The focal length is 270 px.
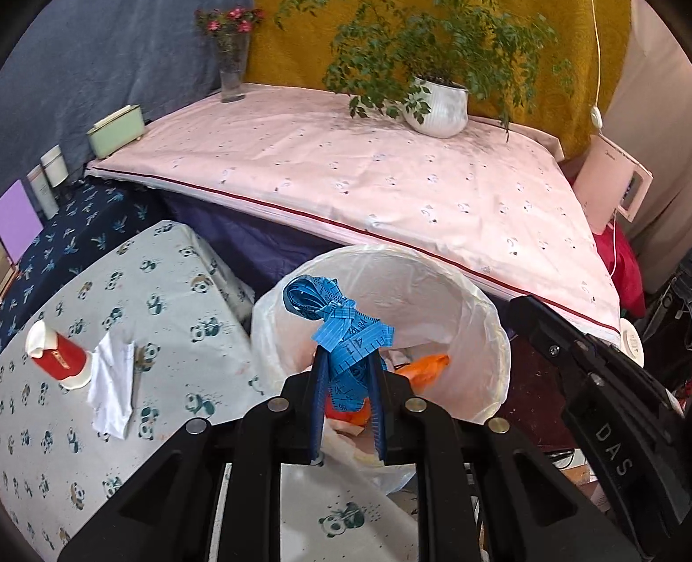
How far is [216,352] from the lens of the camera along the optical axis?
247 mm

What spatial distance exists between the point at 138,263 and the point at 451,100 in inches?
26.47

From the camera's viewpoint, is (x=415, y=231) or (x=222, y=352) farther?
(x=415, y=231)

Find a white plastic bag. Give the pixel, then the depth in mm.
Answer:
(475, 313), 288 mm

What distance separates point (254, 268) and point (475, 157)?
0.646 m

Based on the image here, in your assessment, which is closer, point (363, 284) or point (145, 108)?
point (363, 284)

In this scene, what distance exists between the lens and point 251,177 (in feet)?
1.222

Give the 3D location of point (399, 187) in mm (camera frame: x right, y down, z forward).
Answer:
(80, -142, 391)

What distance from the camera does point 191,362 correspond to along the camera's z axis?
0.774 ft

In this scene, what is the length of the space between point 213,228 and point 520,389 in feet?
2.915

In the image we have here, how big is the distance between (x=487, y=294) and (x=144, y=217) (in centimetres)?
83.6

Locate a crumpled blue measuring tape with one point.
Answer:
(342, 326)

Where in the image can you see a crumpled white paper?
[111, 384]

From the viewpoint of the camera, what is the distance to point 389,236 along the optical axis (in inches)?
12.77

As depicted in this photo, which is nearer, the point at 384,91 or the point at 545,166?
the point at 384,91

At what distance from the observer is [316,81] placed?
82.3 centimetres

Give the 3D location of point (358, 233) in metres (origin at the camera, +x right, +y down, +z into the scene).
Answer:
(0.016, -0.059, 0.337)

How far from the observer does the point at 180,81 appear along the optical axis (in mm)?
703

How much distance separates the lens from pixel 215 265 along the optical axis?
0.496 metres

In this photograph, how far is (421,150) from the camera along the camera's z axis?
0.494 meters
